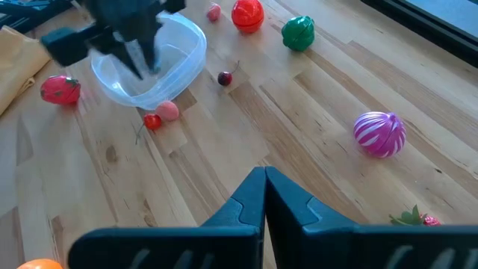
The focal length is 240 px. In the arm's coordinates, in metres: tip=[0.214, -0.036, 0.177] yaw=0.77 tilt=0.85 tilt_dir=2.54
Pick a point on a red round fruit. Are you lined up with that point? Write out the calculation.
Red round fruit: pixel (247, 14)
Spot straight below the gripper: (288, 227)
Gap right in the picture ≈ -0.041 m
Gap up in the picture ≈ 0.337 m
Picture right, in the arm's axes = (cos(yaw), sin(yaw)) = (cos(0.77), sin(0.77)) = (0.718, 0.696)
Picture up, in the arm's axes = (-sin(yaw), cos(yaw)) = (-0.696, 0.718)
Move = gap right × picture right + gap up × picture up = -0.041 × (0.718, 0.696) + 0.337 × (-0.696, 0.718) = (-0.264, 0.213) m
Target = tip + move = (0.214, -0.036) + (-0.264, 0.213) = (-0.050, 0.177) m
Length of the move = √((-0.264)² + 0.213²) = 0.339 m
Lined up (within 0.02 m)? 0.339 ≥ 0.02, so no
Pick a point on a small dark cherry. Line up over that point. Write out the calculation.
Small dark cherry: pixel (225, 78)
Spot straight below the gripper: (288, 227)
Gap right in the picture ≈ -0.080 m
Gap up in the picture ≈ 0.221 m
Picture right, in the arm's axes = (cos(yaw), sin(yaw)) = (cos(0.77), sin(0.77)) = (0.718, 0.696)
Picture up, in the arm's axes = (-sin(yaw), cos(yaw)) = (-0.696, 0.718)
Move = gap right × picture right + gap up × picture up = -0.080 × (0.718, 0.696) + 0.221 × (-0.696, 0.718) = (-0.211, 0.103) m
Target = tip + move = (0.214, -0.036) + (-0.211, 0.103) = (0.003, 0.067) m
Length of the move = √((-0.211)² + 0.103²) = 0.235 m
Lined up already (within 0.02 m)? 0.235 ≥ 0.02, so no
